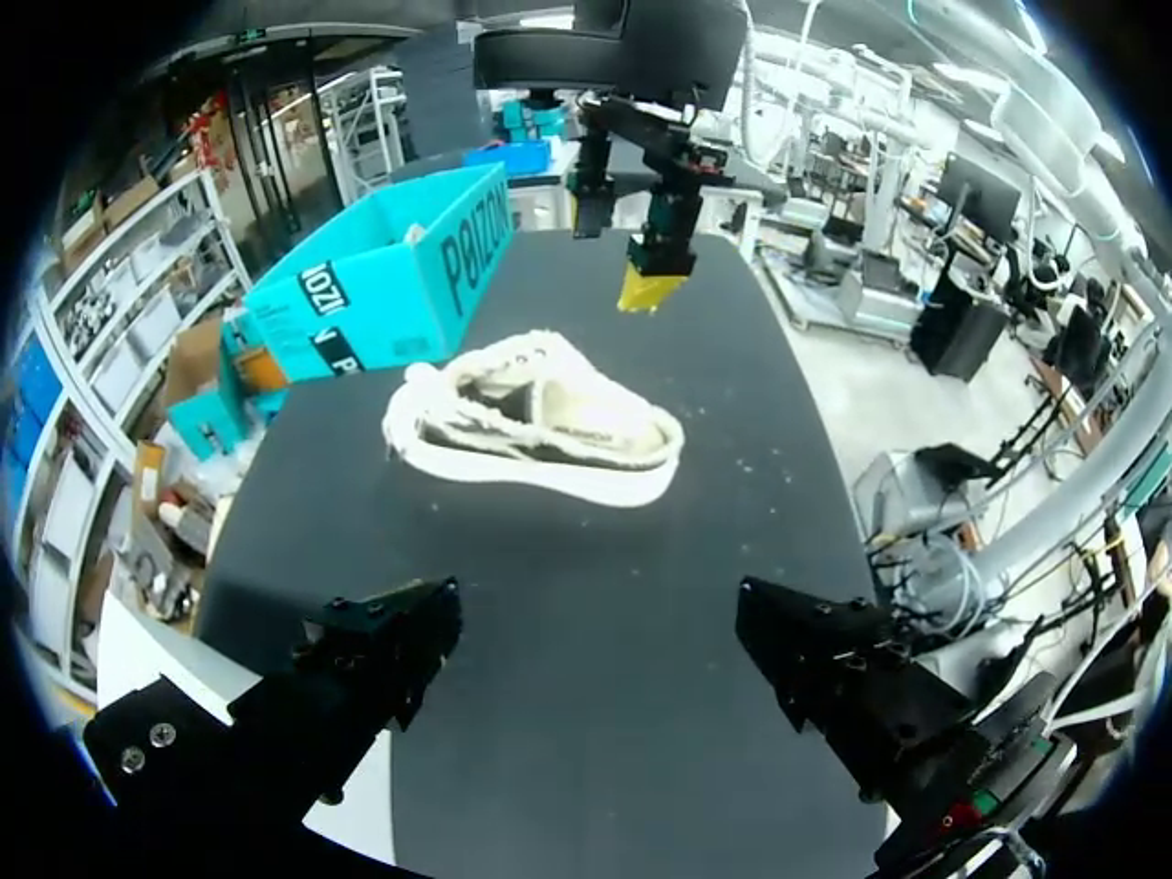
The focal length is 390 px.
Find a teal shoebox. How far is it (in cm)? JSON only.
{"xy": [379, 292], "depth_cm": 33.4}
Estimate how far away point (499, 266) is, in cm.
56.7
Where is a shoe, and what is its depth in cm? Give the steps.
Position in the image: (519, 411)
Edges: (524, 482), (549, 332)
Size in the image = √((549 - 524)² + (482 - 332)²) = 152 px
True size ≈ 11.5 cm
Distance = focal length · true size / size in the image = 390 · 11.5 / 152 = 29.5 cm
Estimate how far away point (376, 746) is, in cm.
17.4
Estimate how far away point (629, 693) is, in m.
0.222
